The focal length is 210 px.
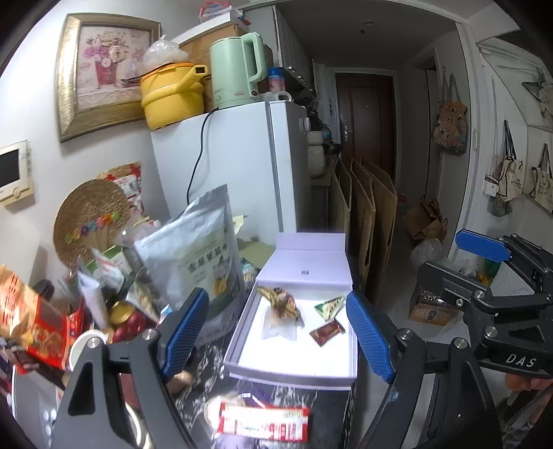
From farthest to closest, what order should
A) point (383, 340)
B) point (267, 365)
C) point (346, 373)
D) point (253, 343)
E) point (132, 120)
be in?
point (132, 120) → point (253, 343) → point (267, 365) → point (346, 373) → point (383, 340)

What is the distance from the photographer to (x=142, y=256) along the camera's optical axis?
10.24 inches

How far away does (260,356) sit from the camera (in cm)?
36.0

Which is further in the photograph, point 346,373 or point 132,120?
point 132,120

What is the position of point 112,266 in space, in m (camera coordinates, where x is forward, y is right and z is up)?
(0.351, -0.348, -0.070)

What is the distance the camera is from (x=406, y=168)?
2614 mm

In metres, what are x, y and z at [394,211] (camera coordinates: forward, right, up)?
(0.671, 0.425, 0.079)

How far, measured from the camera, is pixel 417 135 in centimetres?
208.1

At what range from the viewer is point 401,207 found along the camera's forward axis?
247.8 cm

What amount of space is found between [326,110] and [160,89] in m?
2.686

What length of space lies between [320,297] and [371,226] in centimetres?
27.8

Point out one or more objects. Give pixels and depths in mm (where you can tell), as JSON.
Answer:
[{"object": "white fridge", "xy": [235, 166], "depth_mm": 605}, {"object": "red-and-white packet", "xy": [264, 422]}, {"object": "gold-brown wrapped snack", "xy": [282, 301], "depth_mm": 395}, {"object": "brown candy", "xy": [327, 332], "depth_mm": 385}, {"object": "clear soft packet", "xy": [281, 328]}, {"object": "green triangular packet", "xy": [329, 306], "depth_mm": 430}]

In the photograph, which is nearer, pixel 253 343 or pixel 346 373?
pixel 346 373

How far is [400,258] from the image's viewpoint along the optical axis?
1.654m

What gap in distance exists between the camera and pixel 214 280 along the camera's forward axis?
373 millimetres

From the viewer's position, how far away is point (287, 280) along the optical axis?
468mm

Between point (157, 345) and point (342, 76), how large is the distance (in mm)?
3530

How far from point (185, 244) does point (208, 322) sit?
0.559 feet
